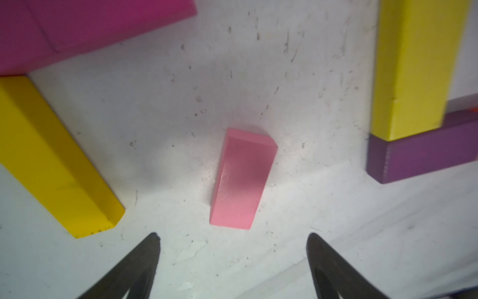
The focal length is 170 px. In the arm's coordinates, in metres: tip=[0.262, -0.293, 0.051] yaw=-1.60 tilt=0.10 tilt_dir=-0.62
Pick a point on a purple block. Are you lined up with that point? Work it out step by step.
Purple block: pixel (434, 144)
Going straight down, the gripper lands at: (234, 220)
Gap right in the picture ≈ 0.116 m
Gap up in the picture ≈ 0.047 m
Picture right, in the arm's axes = (cos(yaw), sin(yaw)) = (cos(-1.60), sin(-1.60)) = (-0.029, -1.000)
Picture up, in the arm's axes = (-sin(yaw), cos(yaw)) = (1.000, -0.029)
Move = gap right · picture right + gap up · picture up = 0.116 · (-0.029, -1.000) + 0.047 · (1.000, -0.029) = (0.044, -0.117) m
Target = tip + move = (0.262, -0.293) + (0.044, -0.117) = (0.306, -0.410) m
Distance to move = √(0.044² + (-0.117)²) = 0.125 m
Lined up (within 0.02 m)? 0.125 ≥ 0.02, so no
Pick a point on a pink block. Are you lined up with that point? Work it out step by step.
Pink block: pixel (249, 150)
Going straight down, the gripper lands at: (234, 220)
Gap right in the picture ≈ 0.009 m
Gap up in the picture ≈ 0.047 m
Picture right, in the arm's axes = (cos(yaw), sin(yaw)) = (cos(-1.60), sin(-1.60)) = (-0.029, -1.000)
Picture up, in the arm's axes = (-sin(yaw), cos(yaw)) = (1.000, -0.029)
Move = gap right · picture right + gap up · picture up = 0.009 · (-0.029, -1.000) + 0.047 · (1.000, -0.029) = (0.047, -0.010) m
Target = tip + move = (0.262, -0.293) + (0.047, -0.010) = (0.309, -0.303) m
Distance to move = √(0.047² + (-0.010)²) = 0.048 m
Lined up (within 0.02 m)? 0.048 ≥ 0.02, so no
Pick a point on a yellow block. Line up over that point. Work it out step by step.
Yellow block: pixel (42, 156)
Going straight down, the gripper lands at: (234, 220)
Gap right in the picture ≈ -0.097 m
Gap up in the picture ≈ 0.047 m
Picture right, in the arm's axes = (cos(yaw), sin(yaw)) = (cos(-1.60), sin(-1.60)) = (-0.029, -1.000)
Picture up, in the arm's axes = (-sin(yaw), cos(yaw)) = (1.000, -0.029)
Move = gap right · picture right + gap up · picture up = -0.097 · (-0.029, -1.000) + 0.047 · (1.000, -0.029) = (0.050, 0.096) m
Target = tip + move = (0.262, -0.293) + (0.050, 0.096) = (0.312, -0.197) m
Distance to move = √(0.050² + 0.096²) = 0.108 m
Lined up already (within 0.02 m)? 0.108 ≥ 0.02, so no
